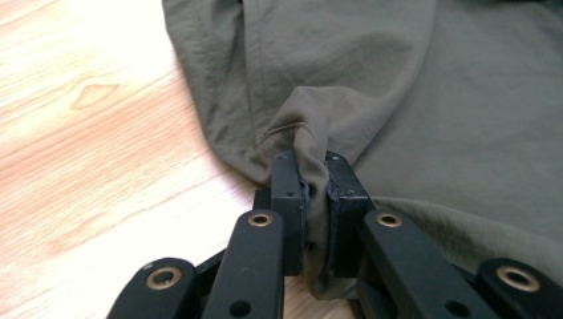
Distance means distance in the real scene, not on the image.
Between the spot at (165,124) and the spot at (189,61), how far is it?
~3.1cm.
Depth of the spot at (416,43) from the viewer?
~16.2cm.
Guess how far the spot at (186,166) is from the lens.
~12.7cm.
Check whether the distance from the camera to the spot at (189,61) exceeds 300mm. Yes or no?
No.
